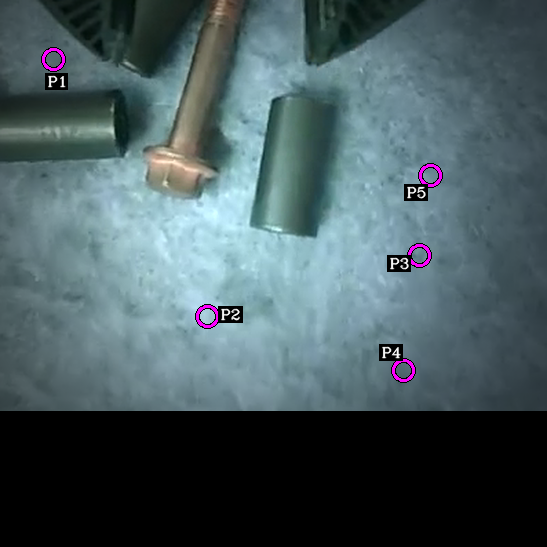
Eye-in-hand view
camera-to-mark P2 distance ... 16.6 cm.
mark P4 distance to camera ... 16.7 cm.
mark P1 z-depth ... 16.8 cm.
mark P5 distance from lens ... 17.0 cm.
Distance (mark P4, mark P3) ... 3.0 cm.
